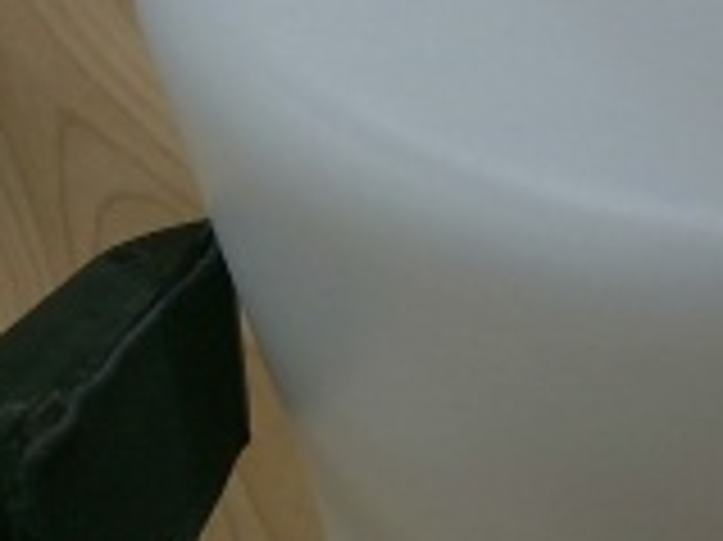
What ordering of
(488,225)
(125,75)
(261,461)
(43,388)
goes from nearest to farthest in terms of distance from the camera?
(488,225), (43,388), (261,461), (125,75)

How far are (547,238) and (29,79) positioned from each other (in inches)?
8.67

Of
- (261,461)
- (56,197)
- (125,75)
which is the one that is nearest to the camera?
(261,461)

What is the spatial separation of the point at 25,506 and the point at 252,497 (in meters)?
0.11

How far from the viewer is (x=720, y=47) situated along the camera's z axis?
0.168 feet

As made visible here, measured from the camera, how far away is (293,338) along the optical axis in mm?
72

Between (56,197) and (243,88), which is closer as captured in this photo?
(243,88)

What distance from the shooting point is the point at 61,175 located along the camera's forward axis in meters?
0.23

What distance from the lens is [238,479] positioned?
176mm

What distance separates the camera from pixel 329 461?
0.277 feet

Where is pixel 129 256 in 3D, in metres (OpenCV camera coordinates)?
(-0.018, -0.001, 0.086)

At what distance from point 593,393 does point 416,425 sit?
1.6 centimetres

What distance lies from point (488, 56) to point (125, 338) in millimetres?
37

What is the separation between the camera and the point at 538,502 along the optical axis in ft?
0.21

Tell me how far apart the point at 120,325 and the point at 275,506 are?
0.10 meters

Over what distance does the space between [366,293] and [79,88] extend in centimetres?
20.1

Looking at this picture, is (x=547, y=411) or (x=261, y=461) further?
(x=261, y=461)

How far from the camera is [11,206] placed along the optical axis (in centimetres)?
22.3

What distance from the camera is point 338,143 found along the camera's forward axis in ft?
0.17

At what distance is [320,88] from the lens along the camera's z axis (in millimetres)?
53

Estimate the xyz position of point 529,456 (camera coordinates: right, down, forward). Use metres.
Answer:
(0.010, 0.012, 0.061)

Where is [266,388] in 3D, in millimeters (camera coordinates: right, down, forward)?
(-16, 21, 185)
